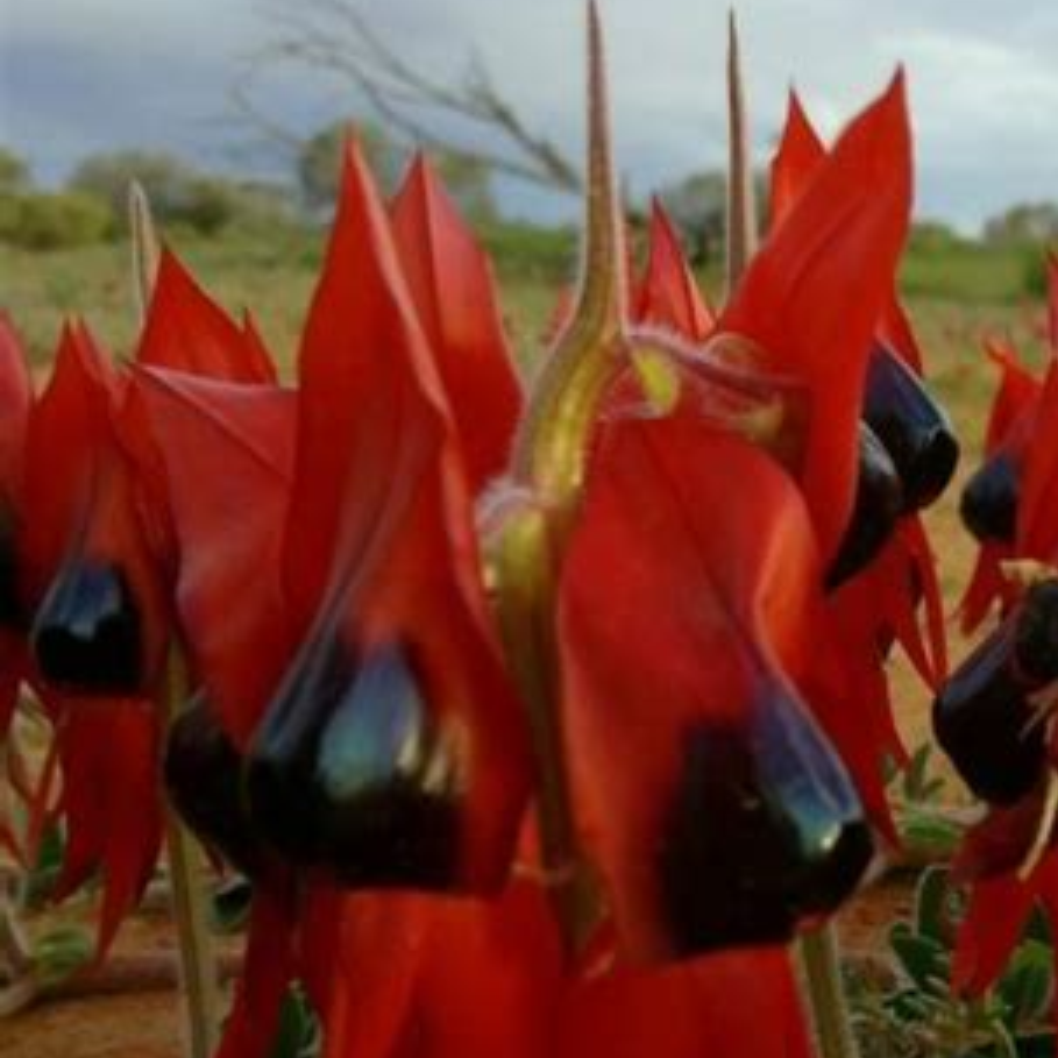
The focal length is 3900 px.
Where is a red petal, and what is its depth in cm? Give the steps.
Pixel: (832, 295)
Endpoints: (818, 539), (899, 75)
Apparent span = sqrt((899 - 818)^2 + (539 - 75)^2) = 471 px
True span: about 4.6 cm
Depth = focal length * true span / apparent span = 3900 * 4.6 / 471 = 38.1 cm
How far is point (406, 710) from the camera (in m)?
0.355
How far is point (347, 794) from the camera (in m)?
0.353
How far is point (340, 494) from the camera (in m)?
0.369
